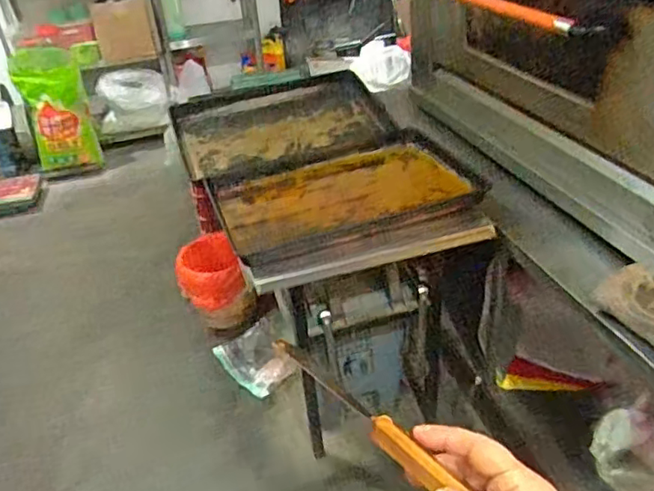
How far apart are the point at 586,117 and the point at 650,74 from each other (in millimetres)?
205

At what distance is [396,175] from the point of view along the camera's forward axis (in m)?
1.452

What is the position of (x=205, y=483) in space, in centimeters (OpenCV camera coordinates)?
(-35.3, 69.2, 167.2)

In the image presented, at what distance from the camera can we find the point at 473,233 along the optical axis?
1240 millimetres

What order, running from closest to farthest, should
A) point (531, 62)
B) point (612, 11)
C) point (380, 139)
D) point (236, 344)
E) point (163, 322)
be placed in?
point (612, 11) < point (531, 62) < point (380, 139) < point (236, 344) < point (163, 322)

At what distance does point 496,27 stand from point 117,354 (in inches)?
70.54

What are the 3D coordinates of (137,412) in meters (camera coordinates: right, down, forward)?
(-0.633, 0.555, 1.921)

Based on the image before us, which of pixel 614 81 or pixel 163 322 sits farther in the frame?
pixel 163 322

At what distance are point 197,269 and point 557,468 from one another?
1.323 m

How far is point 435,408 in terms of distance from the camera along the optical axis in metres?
1.727

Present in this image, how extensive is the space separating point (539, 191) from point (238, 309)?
1.151 meters

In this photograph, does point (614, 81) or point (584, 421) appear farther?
point (584, 421)

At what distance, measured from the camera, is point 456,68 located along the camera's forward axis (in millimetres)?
1637

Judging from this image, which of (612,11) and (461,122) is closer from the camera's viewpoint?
(612,11)

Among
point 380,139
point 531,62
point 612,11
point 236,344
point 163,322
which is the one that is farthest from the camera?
point 163,322

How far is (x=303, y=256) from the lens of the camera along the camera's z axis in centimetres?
121.6

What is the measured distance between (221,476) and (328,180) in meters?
0.915

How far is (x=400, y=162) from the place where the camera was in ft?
4.861

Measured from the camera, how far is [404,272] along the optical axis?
1.446 m

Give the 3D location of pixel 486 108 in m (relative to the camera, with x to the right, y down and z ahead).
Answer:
(0.431, -0.371, 1.562)

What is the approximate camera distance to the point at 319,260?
1.216 metres

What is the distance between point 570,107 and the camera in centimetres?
124.2

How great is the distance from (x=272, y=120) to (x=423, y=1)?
562mm
